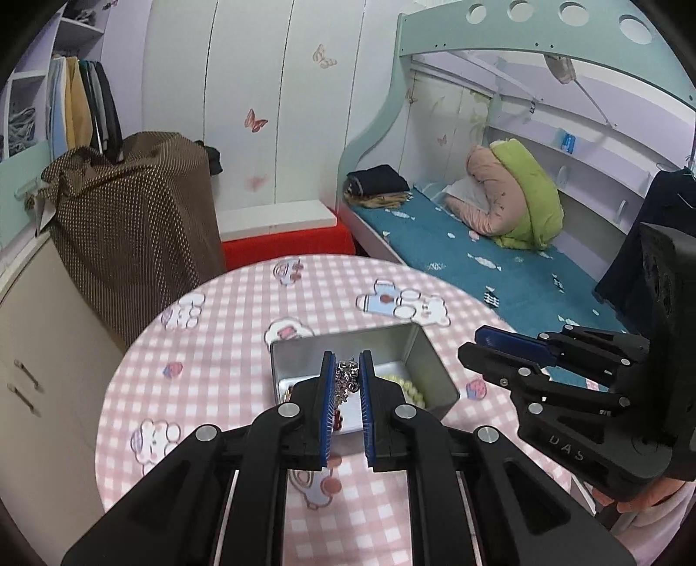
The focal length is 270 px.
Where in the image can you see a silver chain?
[345, 378]

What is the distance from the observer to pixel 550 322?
816 millimetres

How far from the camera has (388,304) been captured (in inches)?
15.04

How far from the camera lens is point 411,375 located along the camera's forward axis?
0.283 m

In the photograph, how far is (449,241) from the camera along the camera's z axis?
3.970 ft

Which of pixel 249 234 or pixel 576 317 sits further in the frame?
pixel 249 234

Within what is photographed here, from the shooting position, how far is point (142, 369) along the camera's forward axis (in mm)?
245

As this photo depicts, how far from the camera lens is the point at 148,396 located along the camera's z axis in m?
0.220

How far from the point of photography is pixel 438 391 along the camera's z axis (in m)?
0.228

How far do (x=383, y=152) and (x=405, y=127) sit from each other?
0.751ft

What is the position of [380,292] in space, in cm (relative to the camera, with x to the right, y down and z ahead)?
(4.7, 0.1, 40.3)

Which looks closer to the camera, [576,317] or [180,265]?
[180,265]

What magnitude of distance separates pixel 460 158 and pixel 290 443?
6.991 feet

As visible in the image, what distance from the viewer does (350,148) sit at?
1416mm

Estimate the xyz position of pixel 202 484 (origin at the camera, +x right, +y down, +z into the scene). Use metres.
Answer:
(-0.036, 0.047, 0.046)

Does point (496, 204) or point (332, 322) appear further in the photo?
point (496, 204)

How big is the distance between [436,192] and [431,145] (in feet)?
1.139

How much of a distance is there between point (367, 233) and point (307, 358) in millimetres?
1131
